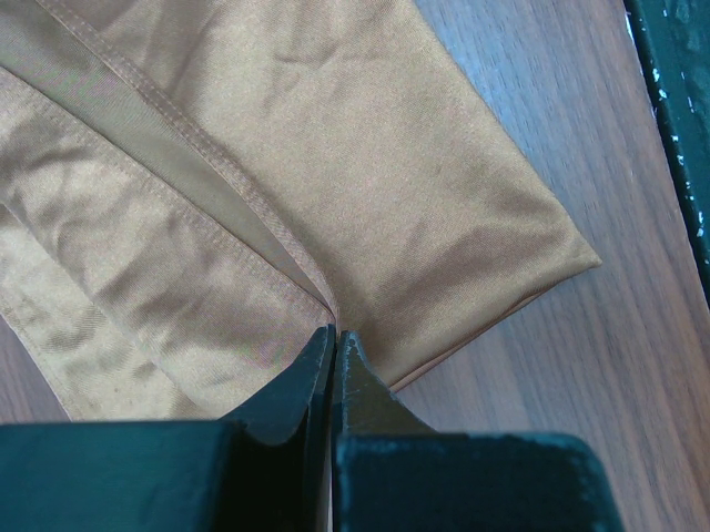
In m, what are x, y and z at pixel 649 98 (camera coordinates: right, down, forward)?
(0.114, -0.068, 0.169)

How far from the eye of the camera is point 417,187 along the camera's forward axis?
0.589ft

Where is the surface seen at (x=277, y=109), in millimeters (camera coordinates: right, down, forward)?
(-36, -68, 183)

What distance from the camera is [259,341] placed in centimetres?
18.8

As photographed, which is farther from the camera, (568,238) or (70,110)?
(70,110)

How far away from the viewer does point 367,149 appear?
0.180 meters

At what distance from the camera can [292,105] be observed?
18.2 centimetres

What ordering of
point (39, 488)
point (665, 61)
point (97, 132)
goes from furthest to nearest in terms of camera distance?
point (97, 132), point (665, 61), point (39, 488)

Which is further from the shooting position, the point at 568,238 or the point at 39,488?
the point at 568,238

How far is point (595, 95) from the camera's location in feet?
0.561

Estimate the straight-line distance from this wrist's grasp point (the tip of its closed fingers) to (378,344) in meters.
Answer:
0.041

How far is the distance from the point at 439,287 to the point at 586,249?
0.059 meters

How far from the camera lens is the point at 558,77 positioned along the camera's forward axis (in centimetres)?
17.2

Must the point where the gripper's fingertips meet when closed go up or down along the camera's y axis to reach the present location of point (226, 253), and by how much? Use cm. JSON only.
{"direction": "up", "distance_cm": 3.1}

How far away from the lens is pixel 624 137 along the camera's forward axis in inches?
6.73

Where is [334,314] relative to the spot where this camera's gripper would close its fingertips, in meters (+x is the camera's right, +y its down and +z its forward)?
(-0.003, -0.006, 0.033)

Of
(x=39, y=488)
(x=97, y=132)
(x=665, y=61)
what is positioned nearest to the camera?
(x=39, y=488)

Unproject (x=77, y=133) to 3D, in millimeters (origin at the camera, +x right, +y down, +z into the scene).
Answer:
(-127, -61, 190)

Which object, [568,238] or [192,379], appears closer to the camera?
[568,238]

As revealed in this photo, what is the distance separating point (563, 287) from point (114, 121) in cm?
20.6

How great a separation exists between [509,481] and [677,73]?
0.197 m

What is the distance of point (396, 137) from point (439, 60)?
0.036 metres

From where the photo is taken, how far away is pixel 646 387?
0.176m

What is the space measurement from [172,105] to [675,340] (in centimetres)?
23.2

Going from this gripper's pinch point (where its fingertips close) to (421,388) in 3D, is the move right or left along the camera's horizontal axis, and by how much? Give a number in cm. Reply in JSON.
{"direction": "right", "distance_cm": 3.3}

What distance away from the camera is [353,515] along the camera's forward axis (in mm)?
30

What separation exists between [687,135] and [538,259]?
74 mm
